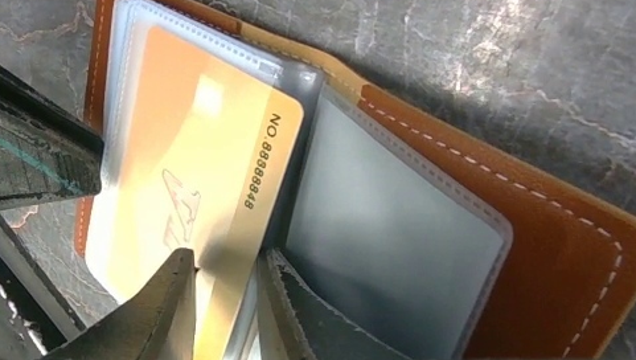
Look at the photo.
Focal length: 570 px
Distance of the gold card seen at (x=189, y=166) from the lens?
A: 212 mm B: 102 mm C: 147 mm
C

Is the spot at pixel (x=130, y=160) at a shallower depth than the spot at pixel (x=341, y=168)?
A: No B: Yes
A

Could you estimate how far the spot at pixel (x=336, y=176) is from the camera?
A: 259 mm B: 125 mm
B

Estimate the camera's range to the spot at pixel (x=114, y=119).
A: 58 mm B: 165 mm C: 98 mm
B

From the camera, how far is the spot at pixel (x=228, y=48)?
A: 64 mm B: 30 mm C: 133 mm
C

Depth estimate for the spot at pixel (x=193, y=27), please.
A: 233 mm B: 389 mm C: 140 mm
C

